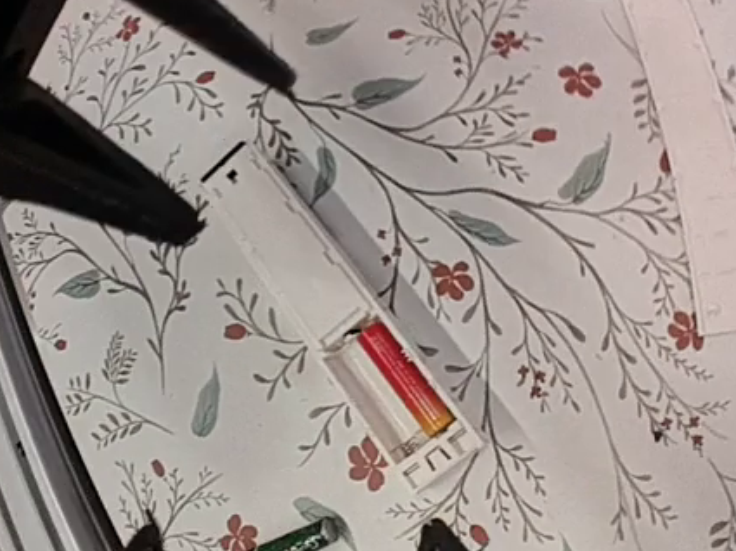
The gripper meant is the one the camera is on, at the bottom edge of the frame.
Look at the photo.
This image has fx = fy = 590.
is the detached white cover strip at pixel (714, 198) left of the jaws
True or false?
False

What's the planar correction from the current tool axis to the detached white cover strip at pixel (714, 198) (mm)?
Right 153 mm; up 29 mm

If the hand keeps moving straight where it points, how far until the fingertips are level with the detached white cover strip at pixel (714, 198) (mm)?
Approximately 100 mm

